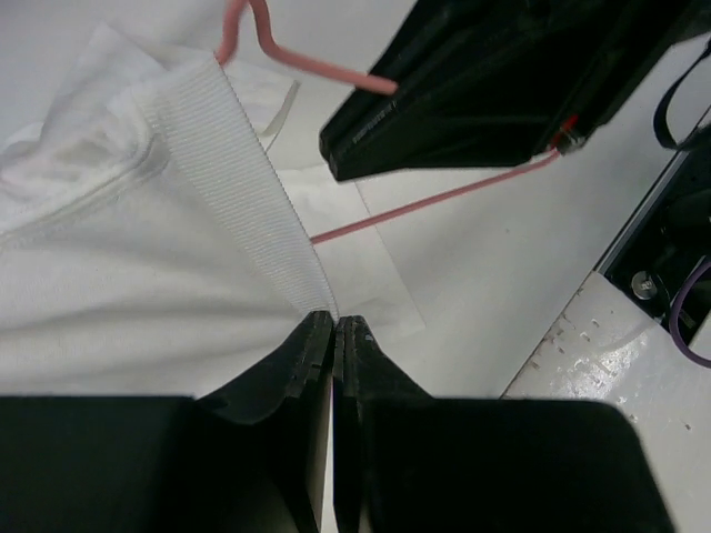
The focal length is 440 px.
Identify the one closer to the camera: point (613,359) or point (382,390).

point (382,390)

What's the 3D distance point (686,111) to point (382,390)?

565 mm

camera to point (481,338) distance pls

414 mm

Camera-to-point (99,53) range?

393 mm

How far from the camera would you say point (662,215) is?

439 mm

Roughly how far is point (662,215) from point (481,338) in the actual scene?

230 mm

